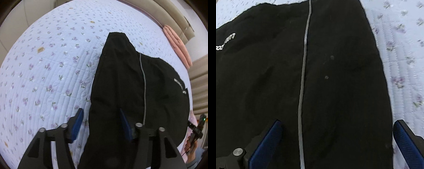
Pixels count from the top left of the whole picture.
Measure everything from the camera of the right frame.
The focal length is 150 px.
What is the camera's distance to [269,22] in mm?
173

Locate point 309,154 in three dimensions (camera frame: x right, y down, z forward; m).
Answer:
(-0.009, 0.053, 0.103)

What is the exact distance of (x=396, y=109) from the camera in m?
0.123

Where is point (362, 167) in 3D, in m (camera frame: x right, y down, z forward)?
(0.029, 0.060, 0.092)

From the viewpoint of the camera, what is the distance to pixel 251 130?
122 mm

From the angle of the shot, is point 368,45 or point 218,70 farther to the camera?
point 218,70

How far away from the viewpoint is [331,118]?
0.109 meters

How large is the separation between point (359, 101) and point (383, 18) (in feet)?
0.372

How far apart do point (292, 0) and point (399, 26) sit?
0.190 meters

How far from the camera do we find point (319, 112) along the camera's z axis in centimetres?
11.2

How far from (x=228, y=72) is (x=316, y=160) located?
13.7 cm

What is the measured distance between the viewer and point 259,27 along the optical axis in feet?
0.557

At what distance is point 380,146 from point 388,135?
10 mm

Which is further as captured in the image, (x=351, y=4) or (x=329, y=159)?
(x=351, y=4)

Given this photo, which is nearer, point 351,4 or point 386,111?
point 386,111

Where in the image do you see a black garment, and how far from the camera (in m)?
(291, 88), 0.130 m

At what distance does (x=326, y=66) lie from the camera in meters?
0.124

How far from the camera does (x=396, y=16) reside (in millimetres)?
149
